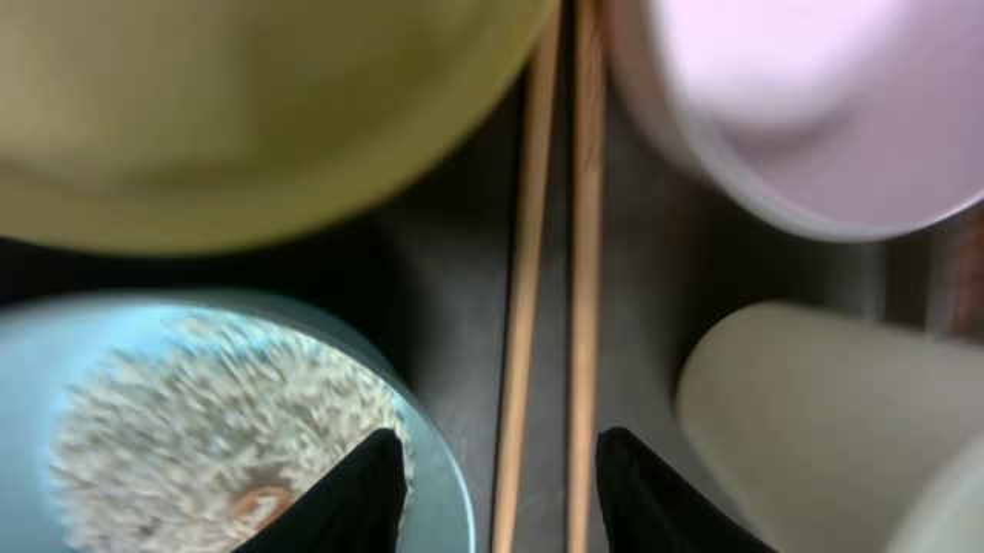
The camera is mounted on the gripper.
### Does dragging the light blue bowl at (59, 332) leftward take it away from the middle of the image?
yes

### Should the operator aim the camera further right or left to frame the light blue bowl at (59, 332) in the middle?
left

